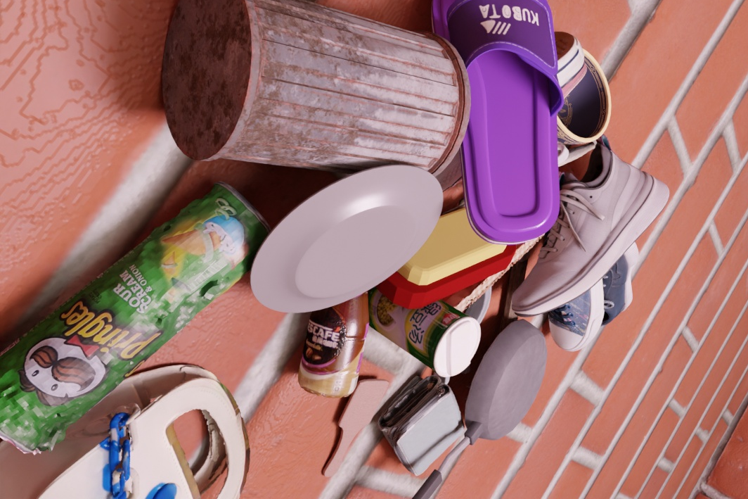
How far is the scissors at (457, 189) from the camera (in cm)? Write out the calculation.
Edges: (442, 197), (589, 159)
Actual span parallel to the image plane ≈ 18.1 cm
Span in the image = √((589 − 442)² + (197 − 159)²) = 152 px
Focal length ≈ 650 px
Distance = focal length × actual span / span in the image = 650 × 18.1 / 152 = 77.4 cm
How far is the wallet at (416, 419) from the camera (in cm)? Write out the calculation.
Edges: (391, 447), (451, 390)
Actual span parallel to the image plane ≈ 10.8 cm
Span in the image = √((451 − 391)² + (447 − 390)²) = 83 px
Distance = focal length × actual span / span in the image = 650 × 10.8 / 83 = 84.6 cm
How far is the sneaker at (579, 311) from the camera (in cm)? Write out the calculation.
Edges: (550, 333), (603, 298)
Actual span parallel to the image plane ≈ 9.4 cm
Span in the image = √((603 − 550)² + (333 − 298)²) = 64 px
Distance = focal length × actual span / span in the image = 650 × 9.4 / 64 = 95.5 cm
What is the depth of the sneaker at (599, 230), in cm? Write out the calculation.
Edges: (641, 170), (514, 312)
Actual span parallel to the image plane ≈ 24.7 cm
Span in the image = √((641 − 514)² + (312 − 170)²) = 191 px
Distance = focal length × actual span / span in the image = 650 × 24.7 / 191 = 84.1 cm
